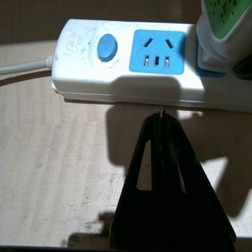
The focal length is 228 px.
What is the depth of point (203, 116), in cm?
15.8
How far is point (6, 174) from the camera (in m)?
0.152
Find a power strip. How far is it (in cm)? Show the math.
Location: (126, 84)
Endpoints: (184, 106), (190, 24)
Apparent span = sqrt((190 - 184)^2 + (106 - 24)^2) = 82 px
Physical span ≈ 5.1 cm
Distance from the camera = focal length * physical span / apparent span = 228 * 5.1 / 82 = 14.2 cm
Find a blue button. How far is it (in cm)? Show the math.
Location: (107, 47)
Endpoints: (105, 62), (109, 34)
Apparent span = sqrt((109 - 105)^2 + (62 - 34)^2) = 28 px
Physical span ≈ 1.8 cm
Distance from the camera = focal length * physical span / apparent span = 228 * 1.8 / 28 = 14.7 cm
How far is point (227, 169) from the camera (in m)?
0.143
